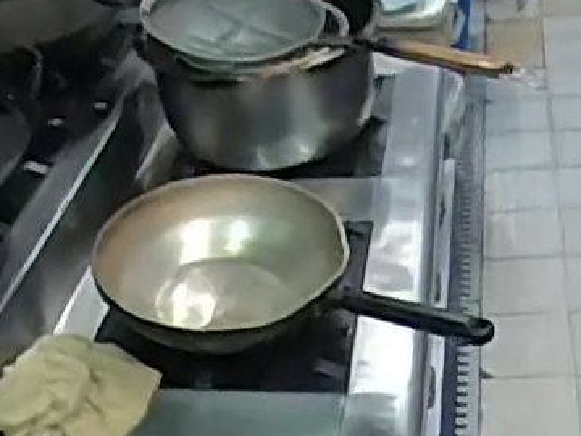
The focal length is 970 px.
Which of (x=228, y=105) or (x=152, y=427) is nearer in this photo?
(x=152, y=427)

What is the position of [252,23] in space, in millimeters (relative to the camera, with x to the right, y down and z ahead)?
(-57, -291, 1450)

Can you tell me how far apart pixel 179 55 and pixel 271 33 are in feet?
0.474

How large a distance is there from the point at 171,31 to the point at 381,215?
0.404m

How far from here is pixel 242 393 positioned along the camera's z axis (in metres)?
1.075

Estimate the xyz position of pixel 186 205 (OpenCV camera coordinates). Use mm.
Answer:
(-132, -16, 1239)

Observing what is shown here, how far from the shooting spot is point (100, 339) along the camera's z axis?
1.153m

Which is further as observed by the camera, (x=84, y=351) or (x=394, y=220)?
(x=394, y=220)

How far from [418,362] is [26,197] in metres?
0.594

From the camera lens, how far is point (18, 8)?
1555mm

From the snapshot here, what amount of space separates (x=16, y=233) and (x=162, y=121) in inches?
11.44

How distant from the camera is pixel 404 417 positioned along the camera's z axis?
105.8 centimetres

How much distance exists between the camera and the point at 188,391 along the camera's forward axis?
3.599ft

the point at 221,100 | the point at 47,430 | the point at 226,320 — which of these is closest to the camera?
the point at 47,430

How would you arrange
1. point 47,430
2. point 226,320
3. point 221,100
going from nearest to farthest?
point 47,430, point 226,320, point 221,100

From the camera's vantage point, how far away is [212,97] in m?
1.359

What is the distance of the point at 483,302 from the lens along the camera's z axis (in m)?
2.569

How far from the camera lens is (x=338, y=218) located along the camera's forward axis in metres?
1.226

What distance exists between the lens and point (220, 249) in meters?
1.250

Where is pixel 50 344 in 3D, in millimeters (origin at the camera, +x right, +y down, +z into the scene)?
(-269, 142, 1106)

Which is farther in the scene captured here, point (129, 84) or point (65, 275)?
point (129, 84)

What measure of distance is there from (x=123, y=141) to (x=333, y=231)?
18.27 inches

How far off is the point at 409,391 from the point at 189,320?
0.279 metres
